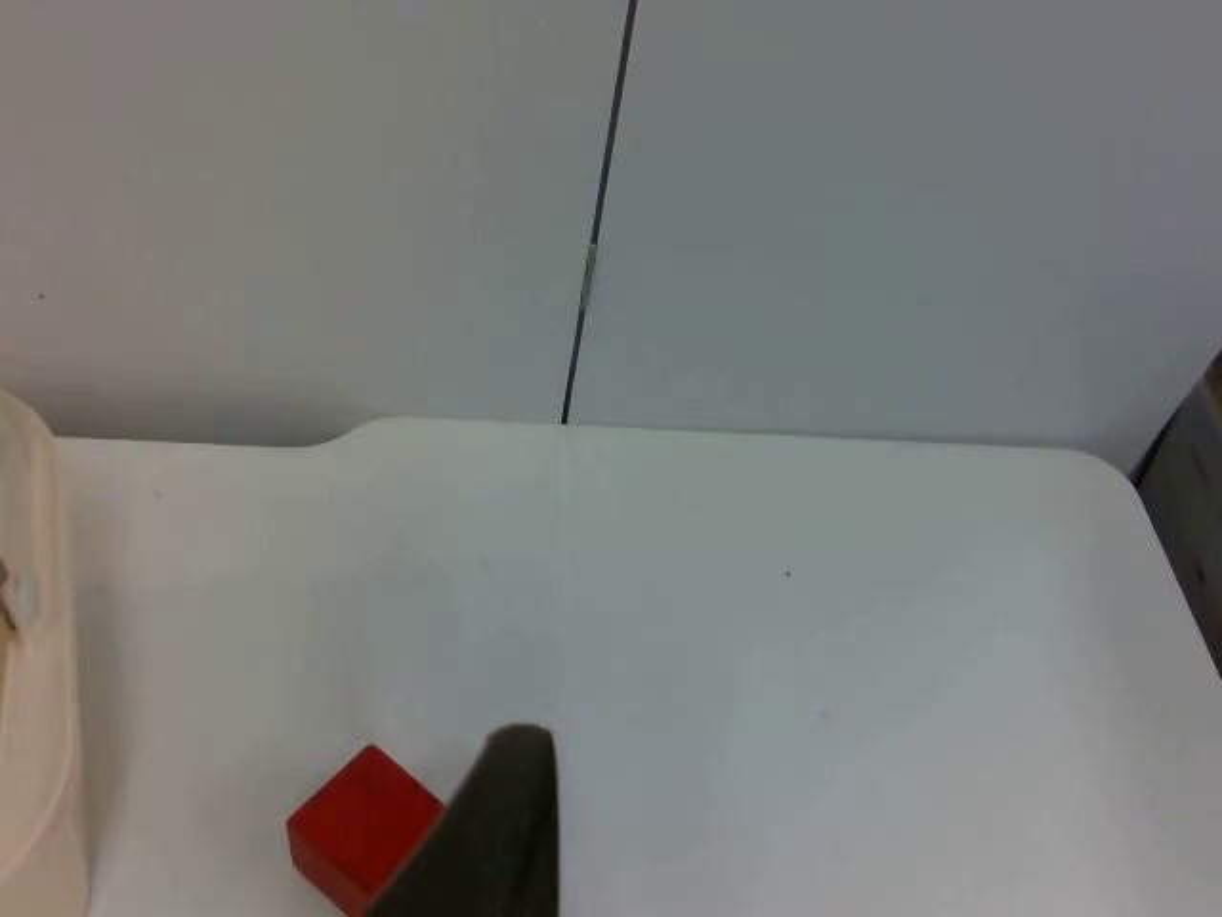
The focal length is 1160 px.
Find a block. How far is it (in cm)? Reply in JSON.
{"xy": [365, 824], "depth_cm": 49.5}
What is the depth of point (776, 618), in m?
0.657
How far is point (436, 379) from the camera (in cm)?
69.5
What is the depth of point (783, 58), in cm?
54.9
